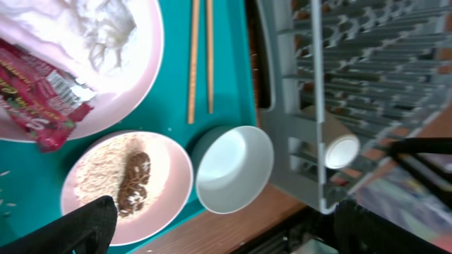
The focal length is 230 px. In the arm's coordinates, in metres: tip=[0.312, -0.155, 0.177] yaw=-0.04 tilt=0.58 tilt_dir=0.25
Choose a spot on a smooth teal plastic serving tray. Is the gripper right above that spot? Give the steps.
Smooth teal plastic serving tray: at (32, 183)
Where the gripper would land: (134, 115)
Gap right in the image ≈ -0.097 m
Gap up in the image ≈ -0.054 m
Image right, in the arm's axes = (cos(yaw), sin(yaw)) = (cos(-0.04), sin(-0.04)) = (0.999, -0.040)
Image up, in the arm's axes = (-sin(yaw), cos(yaw)) = (0.040, 0.999)
Move = gap right × image right + gap up × image up = -0.097 × (0.999, -0.040) + (-0.054) × (0.040, 0.999) = (-0.099, -0.050) m
Goal = tip + move = (0.312, -0.155) + (-0.099, -0.050) = (0.213, -0.205) m
Length of the move = √((-0.099)² + (-0.050)²) = 0.111 m
Lined up (within 0.02 m)? 0.111 ≥ 0.02, so no
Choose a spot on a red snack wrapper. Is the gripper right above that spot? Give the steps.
Red snack wrapper: at (44, 99)
Where the gripper would land: (134, 115)
Gap right in the image ≈ -0.070 m
Gap up in the image ≈ 0.028 m
Image right, in the arm's axes = (cos(yaw), sin(yaw)) = (cos(-0.04), sin(-0.04)) = (0.999, -0.040)
Image up, in the arm's axes = (-sin(yaw), cos(yaw)) = (0.040, 0.999)
Move = gap right × image right + gap up × image up = -0.070 × (0.999, -0.040) + 0.028 × (0.040, 0.999) = (-0.069, 0.031) m
Goal = tip + move = (0.312, -0.155) + (-0.069, 0.031) = (0.243, -0.124) m
Length of the move = √((-0.069)² + 0.031²) = 0.076 m
Lined up (within 0.02 m)? 0.076 ≥ 0.02, so no
